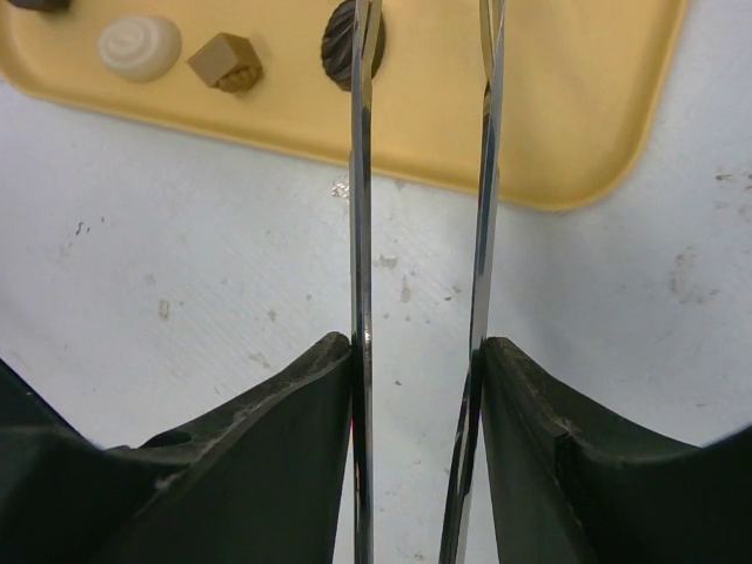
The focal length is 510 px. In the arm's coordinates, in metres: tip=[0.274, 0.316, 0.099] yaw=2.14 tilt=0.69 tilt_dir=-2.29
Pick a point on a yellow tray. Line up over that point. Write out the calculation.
Yellow tray: at (586, 46)
Spot straight below the gripper: (460, 281)
Error right in the picture ~ 0.049 m
Error up in the picture ~ 0.097 m
Picture right, in the arm's axes = (cos(yaw), sin(yaw)) = (cos(2.14), sin(2.14)) = (-0.539, 0.842)
Picture up, in the arm's axes = (-sin(yaw), cos(yaw)) = (-0.842, -0.539)
Move = error right * picture right + error up * picture up = 0.049 * (-0.539, 0.842) + 0.097 * (-0.842, -0.539) = (-0.108, -0.011) m
New position = tip + move = (0.274, 0.316) + (-0.108, -0.011) = (0.166, 0.305) m
Distance to move = sqrt((-0.108)**2 + (-0.011)**2) = 0.109 m
Already lined up (within 0.02 m)? 0.109 >= 0.02, so no
